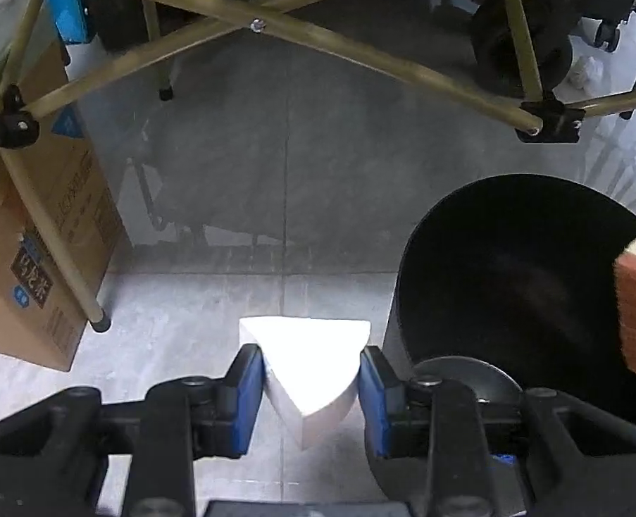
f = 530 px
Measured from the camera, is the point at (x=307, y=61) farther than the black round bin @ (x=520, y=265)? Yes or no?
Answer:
Yes
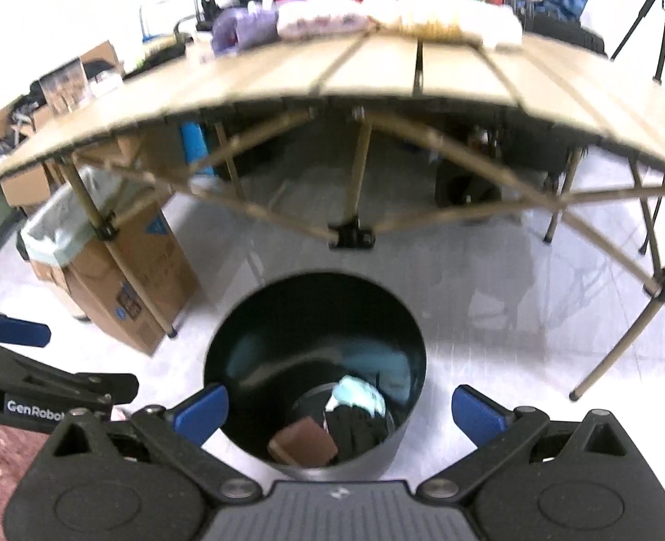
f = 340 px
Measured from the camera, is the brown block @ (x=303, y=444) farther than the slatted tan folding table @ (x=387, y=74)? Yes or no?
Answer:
Yes
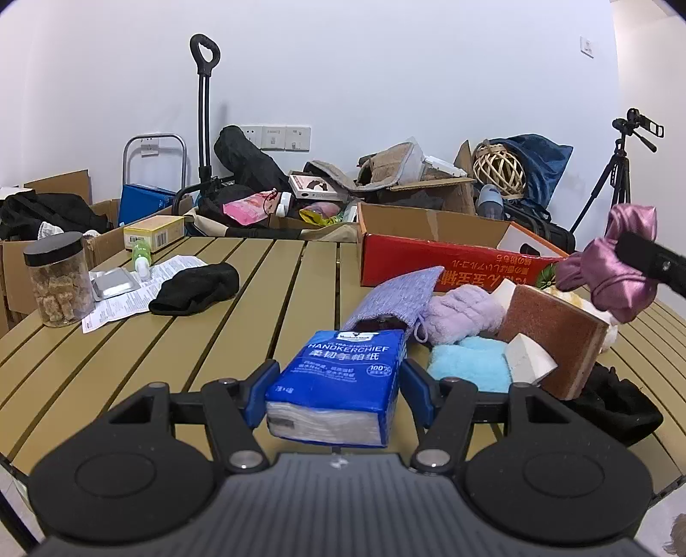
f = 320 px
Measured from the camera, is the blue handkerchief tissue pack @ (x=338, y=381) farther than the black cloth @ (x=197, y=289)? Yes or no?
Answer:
No
